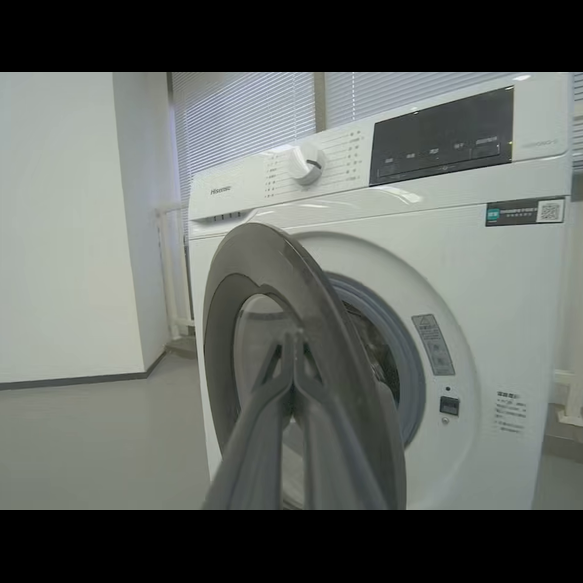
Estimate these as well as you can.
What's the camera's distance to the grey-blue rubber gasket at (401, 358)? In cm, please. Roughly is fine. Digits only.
37
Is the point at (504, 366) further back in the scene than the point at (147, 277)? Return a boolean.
false
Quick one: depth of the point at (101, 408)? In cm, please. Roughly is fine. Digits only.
124
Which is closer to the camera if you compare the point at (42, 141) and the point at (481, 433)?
point at (481, 433)
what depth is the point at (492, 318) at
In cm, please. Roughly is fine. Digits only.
30
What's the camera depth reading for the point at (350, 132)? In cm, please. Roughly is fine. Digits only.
38
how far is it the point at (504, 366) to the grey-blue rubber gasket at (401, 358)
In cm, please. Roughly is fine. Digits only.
10
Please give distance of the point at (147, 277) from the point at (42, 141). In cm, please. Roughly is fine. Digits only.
83
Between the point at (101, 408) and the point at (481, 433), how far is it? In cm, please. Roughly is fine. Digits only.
142
